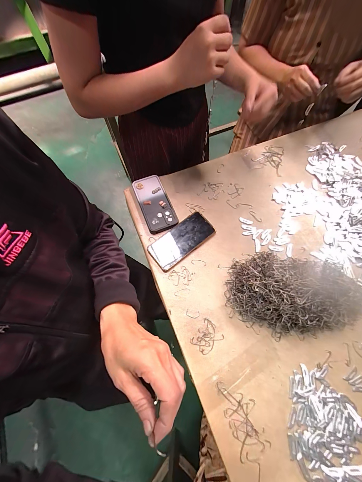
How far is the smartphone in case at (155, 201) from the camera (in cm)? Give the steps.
Edge pixels: (144, 177), (165, 230)
True size across the line of sight ≈ 15.5 cm
Size in the image = √((165 - 144)² + (230 - 177)²) = 57 px
Focal length ≈ 190 px
Distance = focal length · true size / size in the image = 190 · 15.5 / 57 = 51.7 cm
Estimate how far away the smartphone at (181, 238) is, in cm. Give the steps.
Edge pixels: (155, 261), (207, 220)
True size across the line of sight ≈ 16.7 cm
Size in the image = √((207 - 155)² + (261 - 220)²) = 66 px
Distance = focal length · true size / size in the image = 190 · 16.7 / 66 = 48.1 cm
